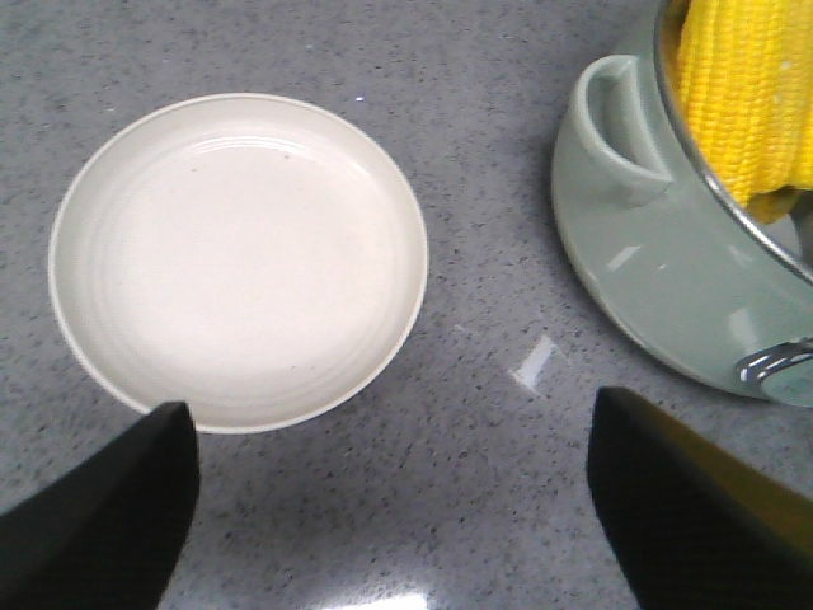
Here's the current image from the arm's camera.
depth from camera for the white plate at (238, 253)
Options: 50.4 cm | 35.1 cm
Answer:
35.1 cm
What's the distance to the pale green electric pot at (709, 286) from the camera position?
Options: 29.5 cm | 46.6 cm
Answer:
29.5 cm
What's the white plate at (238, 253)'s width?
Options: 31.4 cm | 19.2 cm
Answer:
19.2 cm
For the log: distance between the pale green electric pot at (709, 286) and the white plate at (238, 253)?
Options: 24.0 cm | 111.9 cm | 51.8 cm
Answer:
24.0 cm
